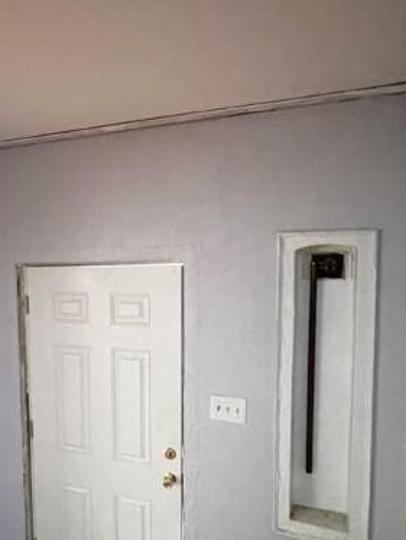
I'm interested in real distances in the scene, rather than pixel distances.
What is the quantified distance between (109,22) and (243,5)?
0.33 m

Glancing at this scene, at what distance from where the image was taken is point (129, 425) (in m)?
2.14

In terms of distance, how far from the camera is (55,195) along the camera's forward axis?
2146mm

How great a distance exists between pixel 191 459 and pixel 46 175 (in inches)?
60.1

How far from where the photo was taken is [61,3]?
1061 millimetres

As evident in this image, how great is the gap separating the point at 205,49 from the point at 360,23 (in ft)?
1.32

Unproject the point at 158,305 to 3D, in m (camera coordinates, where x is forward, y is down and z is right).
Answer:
(2.08, 0.17, -0.22)

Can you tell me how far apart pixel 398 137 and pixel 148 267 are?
3.54ft

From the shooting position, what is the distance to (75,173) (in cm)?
212

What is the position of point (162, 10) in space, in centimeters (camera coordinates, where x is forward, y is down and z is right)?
(115, -62, -11)

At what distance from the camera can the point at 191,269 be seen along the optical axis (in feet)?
6.68

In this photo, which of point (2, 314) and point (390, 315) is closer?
point (390, 315)

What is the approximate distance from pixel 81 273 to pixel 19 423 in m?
0.90

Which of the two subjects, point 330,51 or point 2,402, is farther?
point 2,402

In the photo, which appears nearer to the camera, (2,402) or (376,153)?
(376,153)

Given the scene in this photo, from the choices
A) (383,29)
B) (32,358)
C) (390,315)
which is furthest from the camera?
(32,358)

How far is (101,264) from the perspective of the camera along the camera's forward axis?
2.12 m

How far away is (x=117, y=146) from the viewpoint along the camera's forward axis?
2076mm

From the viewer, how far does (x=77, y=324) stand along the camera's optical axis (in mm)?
2170

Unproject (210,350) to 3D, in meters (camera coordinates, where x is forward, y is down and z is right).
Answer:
(2.02, 0.36, 0.02)

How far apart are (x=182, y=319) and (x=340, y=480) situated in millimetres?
974

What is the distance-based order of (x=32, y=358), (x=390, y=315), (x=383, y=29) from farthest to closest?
(x=32, y=358)
(x=390, y=315)
(x=383, y=29)

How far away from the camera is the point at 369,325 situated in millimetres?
1870
